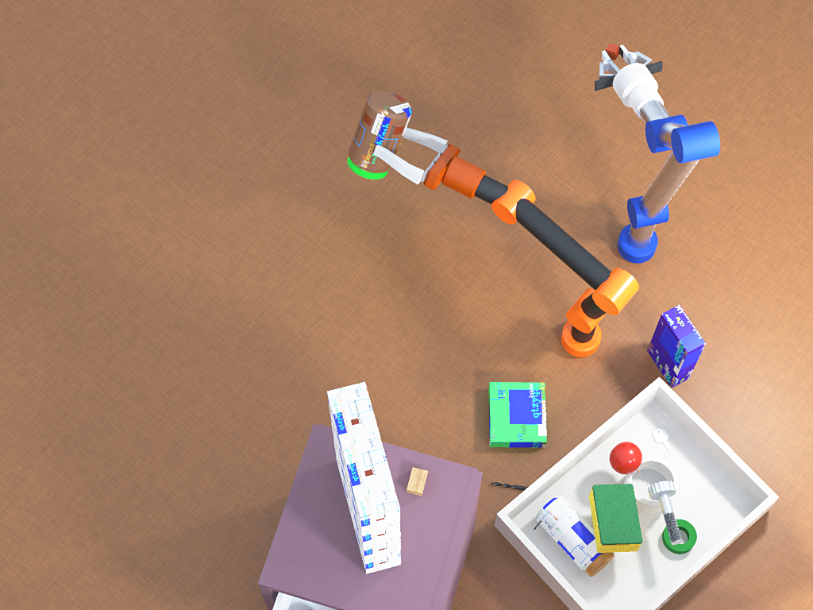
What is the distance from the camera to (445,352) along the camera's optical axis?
2.722 m

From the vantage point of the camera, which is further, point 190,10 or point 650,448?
point 190,10

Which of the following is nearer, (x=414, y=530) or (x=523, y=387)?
(x=414, y=530)

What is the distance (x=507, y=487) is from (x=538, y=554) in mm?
168

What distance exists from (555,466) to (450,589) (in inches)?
14.61

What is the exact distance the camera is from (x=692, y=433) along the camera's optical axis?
8.610 feet

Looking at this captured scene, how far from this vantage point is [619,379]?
8.853ft

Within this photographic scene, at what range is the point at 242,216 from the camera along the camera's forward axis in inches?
112.01

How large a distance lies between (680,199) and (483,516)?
771 mm

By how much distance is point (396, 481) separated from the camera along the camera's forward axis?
2.274m

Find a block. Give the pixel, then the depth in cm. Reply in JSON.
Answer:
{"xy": [417, 481], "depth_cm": 226.0}

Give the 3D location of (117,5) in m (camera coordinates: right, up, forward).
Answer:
(-0.619, 0.640, 3.060)

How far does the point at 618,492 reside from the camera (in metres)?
2.511

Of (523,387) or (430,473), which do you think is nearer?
(430,473)

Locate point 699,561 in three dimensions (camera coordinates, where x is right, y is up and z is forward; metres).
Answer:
(0.507, -0.443, 2.475)

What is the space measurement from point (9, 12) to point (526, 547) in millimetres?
1591

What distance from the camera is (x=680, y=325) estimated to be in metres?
2.558

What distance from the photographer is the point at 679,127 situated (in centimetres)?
231.9
